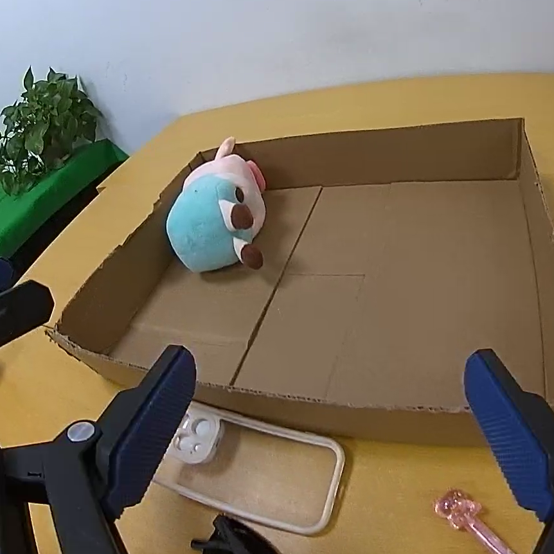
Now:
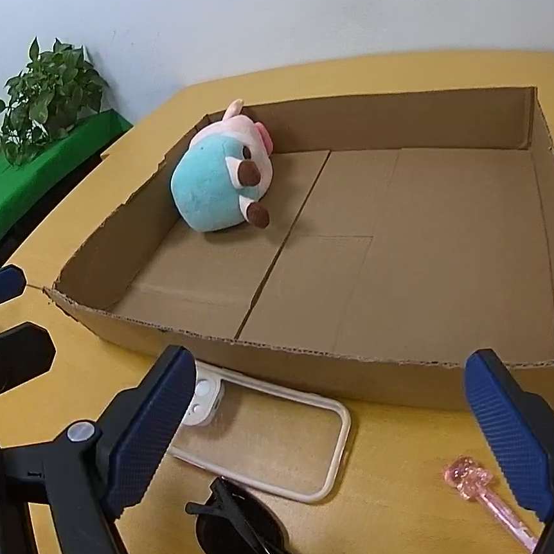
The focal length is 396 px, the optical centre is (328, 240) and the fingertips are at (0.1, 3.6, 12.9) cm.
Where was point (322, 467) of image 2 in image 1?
[319, 501]
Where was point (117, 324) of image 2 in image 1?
[119, 368]
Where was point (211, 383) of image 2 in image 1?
[211, 423]
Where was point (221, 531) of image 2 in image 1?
out of view
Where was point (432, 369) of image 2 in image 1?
[419, 413]
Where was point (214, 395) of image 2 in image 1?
[214, 434]
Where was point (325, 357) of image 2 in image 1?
[318, 404]
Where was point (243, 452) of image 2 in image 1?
[243, 488]
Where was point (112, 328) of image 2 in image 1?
[113, 370]
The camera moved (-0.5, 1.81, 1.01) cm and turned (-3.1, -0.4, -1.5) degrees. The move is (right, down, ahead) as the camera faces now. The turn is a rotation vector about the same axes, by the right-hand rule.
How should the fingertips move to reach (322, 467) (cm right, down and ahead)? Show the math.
In image 1: (319, 501)
Lens distortion: too large to triangulate
Depth ≈ 22.8 cm
Right of the camera ≈ -0.4 cm
Down from the camera ≈ 14.8 cm
Offset = (right, down, depth) - fingertips = (-0.4, 14.8, 22.8) - (0.1, 3.6, 12.9) = (-0.5, 11.2, 9.9) cm
Would closing now pinch that exact spot? no
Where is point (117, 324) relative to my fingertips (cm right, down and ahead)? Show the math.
In image 1: (119, 368)
Lens distortion: too large to triangulate
Depth ≈ 27.0 cm
Right of the camera ≈ -16.2 cm
Down from the camera ≈ 6.4 cm
Offset = (right, down, depth) - fingertips = (-16.2, 6.4, 27.0) - (0.1, 3.6, 12.9) = (-16.3, 2.8, 14.1) cm
Would closing now pinch that exact spot? no
